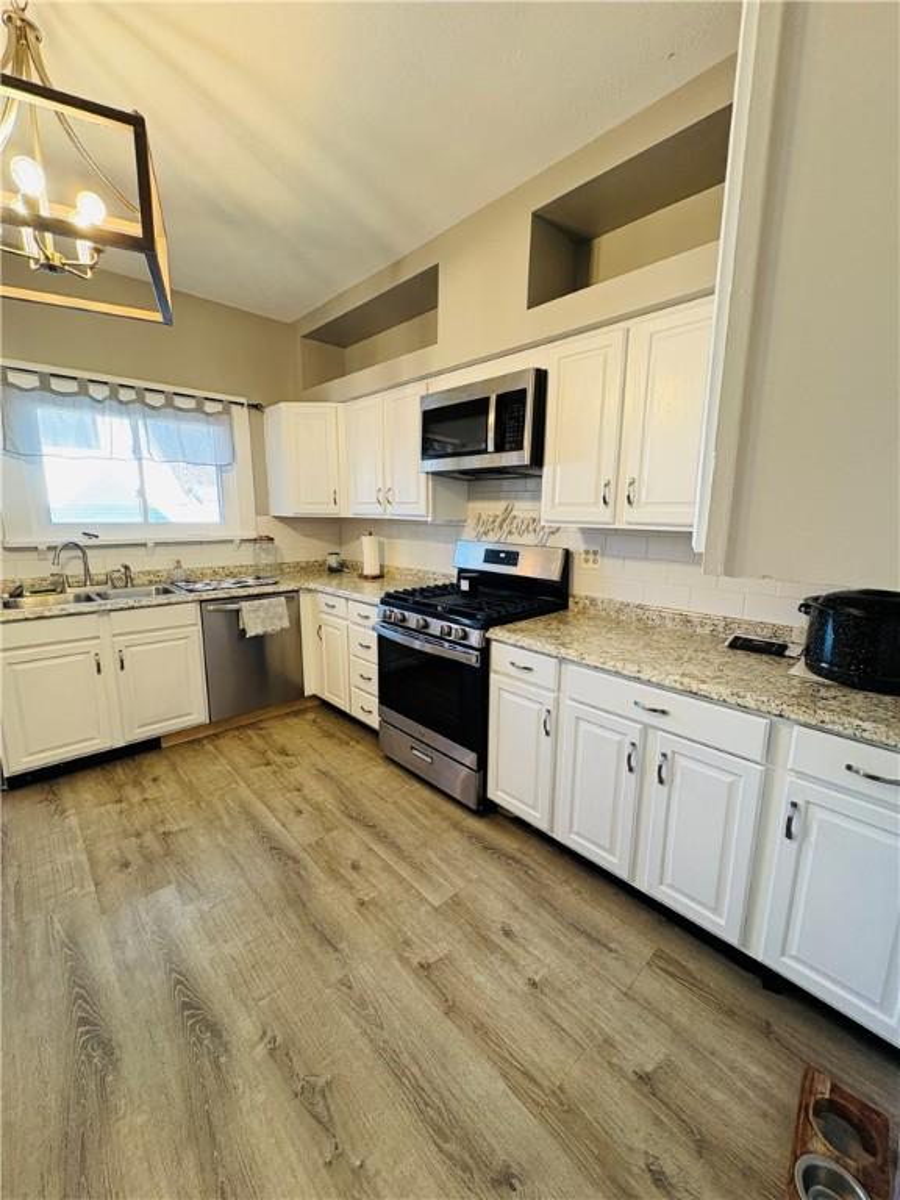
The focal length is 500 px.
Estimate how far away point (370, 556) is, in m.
3.707
